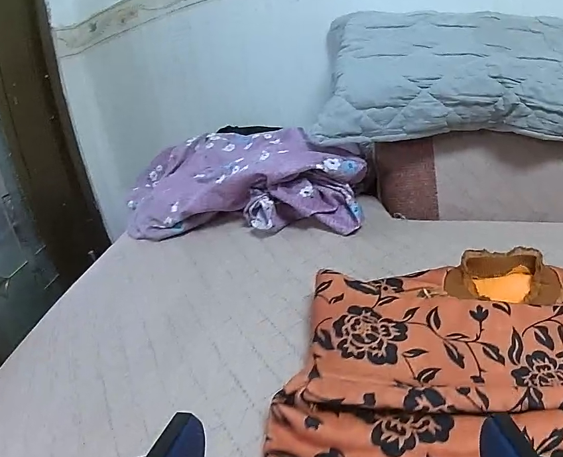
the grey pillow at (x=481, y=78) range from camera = 22 in
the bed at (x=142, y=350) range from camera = 18 in
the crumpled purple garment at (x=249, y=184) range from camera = 26 in
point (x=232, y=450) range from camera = 12 in
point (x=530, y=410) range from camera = 10 in
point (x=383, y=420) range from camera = 11 in
